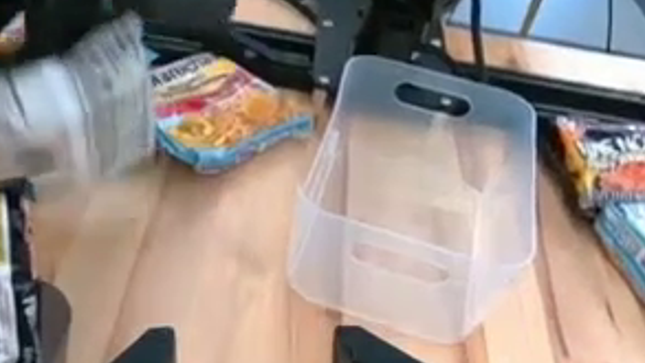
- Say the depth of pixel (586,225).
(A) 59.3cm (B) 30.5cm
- (A)
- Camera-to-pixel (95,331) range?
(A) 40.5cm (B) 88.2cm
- (A)
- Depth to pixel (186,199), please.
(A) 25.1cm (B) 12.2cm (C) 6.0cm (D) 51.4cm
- (D)
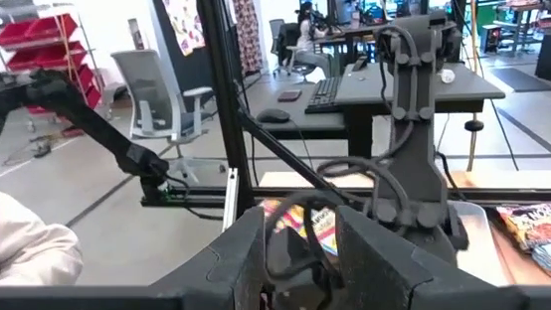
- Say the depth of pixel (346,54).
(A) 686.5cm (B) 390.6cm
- (B)
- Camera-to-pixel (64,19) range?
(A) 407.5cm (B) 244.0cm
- (A)
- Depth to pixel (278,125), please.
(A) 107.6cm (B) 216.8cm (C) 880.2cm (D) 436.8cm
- (A)
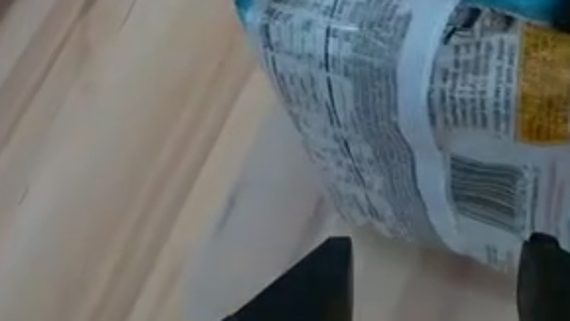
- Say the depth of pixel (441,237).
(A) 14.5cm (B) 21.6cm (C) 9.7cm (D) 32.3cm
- (B)
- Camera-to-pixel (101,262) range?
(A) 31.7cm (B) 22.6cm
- (A)
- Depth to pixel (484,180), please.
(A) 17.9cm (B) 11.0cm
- (A)
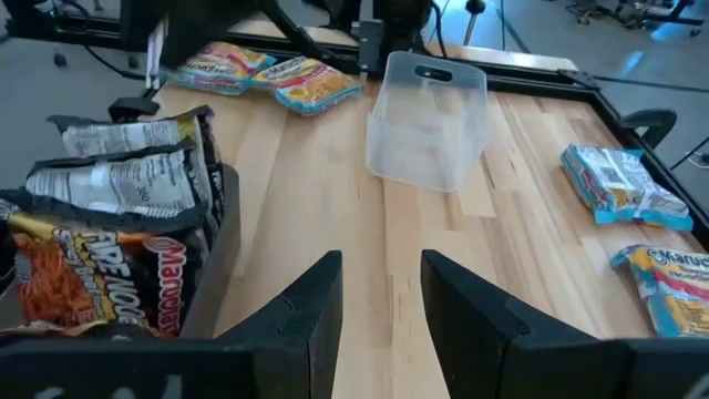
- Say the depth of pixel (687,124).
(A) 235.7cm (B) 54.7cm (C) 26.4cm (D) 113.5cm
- (A)
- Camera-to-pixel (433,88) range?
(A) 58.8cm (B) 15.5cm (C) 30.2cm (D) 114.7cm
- (A)
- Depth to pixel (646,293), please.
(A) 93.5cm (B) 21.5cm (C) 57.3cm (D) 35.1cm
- (D)
